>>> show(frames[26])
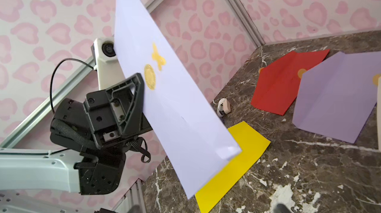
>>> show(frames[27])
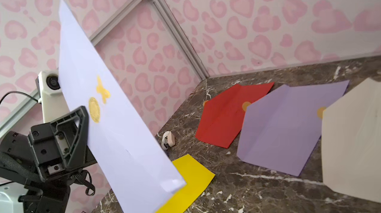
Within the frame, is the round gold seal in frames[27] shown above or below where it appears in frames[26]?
below
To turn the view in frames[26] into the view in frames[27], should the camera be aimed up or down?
up
